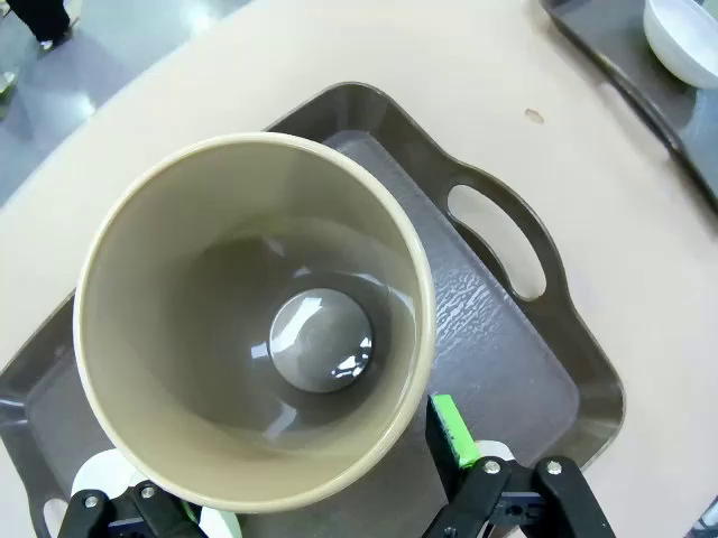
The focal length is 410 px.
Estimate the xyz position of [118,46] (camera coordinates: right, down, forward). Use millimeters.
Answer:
(-959, -953, 1294)

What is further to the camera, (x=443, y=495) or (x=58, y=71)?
(x=58, y=71)

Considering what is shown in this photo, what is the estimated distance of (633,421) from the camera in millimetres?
225

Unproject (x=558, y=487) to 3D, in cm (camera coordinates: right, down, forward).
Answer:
(5.0, 5.1, 8.1)

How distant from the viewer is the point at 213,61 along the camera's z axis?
292mm

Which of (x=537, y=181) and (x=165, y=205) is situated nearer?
(x=165, y=205)

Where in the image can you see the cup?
(252, 315)

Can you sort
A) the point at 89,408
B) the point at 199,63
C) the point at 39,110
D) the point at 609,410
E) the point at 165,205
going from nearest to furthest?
the point at 165,205 < the point at 609,410 < the point at 89,408 < the point at 199,63 < the point at 39,110

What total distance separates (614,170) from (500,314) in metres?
0.149

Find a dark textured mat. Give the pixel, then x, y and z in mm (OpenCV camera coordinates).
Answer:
(494, 349), at (88, 44, 236)

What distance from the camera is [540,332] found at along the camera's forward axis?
0.773ft

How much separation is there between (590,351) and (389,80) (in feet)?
0.762

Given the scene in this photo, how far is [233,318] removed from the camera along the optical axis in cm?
15.6

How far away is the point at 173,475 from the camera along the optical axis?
76 mm

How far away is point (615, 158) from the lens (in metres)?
0.258

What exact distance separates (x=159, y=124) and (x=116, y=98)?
0.223 feet

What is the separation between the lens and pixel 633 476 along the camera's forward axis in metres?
0.217

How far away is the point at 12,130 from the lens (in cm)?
127.9

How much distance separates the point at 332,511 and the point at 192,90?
12.77 inches
